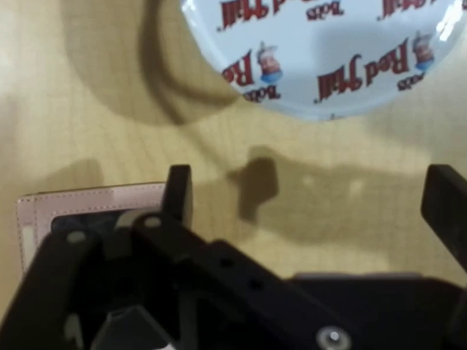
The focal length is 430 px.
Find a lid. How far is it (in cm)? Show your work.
Position in the image: (327, 9)
Edge pixels: (188, 23), (464, 23)
Size in pixels = 464 - 188 = 276 px
Real size ~ 8.7 cm
Distance from the camera = focal length * real size / size in pixels = 430 * 8.7 / 276 = 13.6 cm
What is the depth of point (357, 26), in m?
0.133
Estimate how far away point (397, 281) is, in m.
0.096
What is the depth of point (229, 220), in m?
0.226
